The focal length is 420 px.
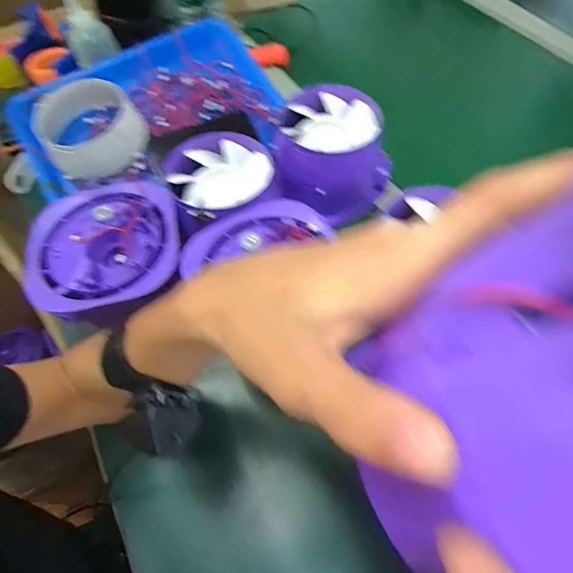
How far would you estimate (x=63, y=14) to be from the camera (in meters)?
0.593

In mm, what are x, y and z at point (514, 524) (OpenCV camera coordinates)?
(52, 54, 95)

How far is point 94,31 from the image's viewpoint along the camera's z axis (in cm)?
65.6

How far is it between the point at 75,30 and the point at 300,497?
76.2cm

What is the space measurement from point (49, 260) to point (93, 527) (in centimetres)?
31.8

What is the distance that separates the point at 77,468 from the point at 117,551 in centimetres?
11.3

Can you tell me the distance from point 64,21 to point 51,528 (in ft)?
2.263

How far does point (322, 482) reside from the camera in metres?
0.526

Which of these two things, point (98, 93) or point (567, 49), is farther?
point (567, 49)

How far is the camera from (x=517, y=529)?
0.309ft

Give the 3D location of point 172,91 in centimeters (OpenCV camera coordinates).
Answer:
(-16.9, -28.7, 61.3)

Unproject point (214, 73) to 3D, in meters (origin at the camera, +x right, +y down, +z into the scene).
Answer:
(-0.109, -0.323, 0.630)

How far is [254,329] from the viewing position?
0.546 ft

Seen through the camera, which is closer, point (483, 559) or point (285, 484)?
point (483, 559)

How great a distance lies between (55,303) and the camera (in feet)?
1.213

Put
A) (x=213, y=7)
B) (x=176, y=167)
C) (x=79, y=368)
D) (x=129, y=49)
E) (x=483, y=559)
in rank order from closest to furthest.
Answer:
(x=483, y=559), (x=79, y=368), (x=176, y=167), (x=129, y=49), (x=213, y=7)

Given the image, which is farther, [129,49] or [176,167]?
[129,49]

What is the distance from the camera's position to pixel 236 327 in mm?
173

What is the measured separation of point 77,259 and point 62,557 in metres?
0.346

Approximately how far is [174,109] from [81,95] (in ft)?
0.382

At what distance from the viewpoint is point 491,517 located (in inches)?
3.78

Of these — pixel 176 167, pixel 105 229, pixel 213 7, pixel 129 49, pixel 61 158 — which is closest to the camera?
pixel 105 229

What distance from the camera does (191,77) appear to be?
0.613 m
